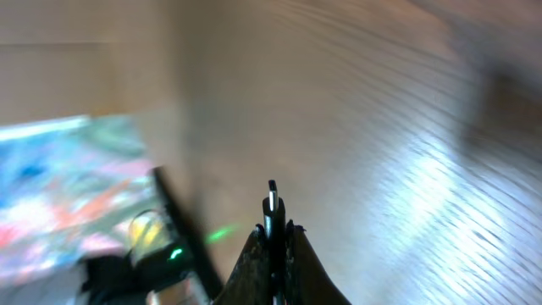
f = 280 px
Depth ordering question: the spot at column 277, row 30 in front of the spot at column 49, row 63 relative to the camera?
Yes
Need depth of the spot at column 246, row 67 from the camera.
209 mm
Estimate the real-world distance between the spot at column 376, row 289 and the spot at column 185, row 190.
353 mm
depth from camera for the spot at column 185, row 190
447 mm
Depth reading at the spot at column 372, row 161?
136 mm
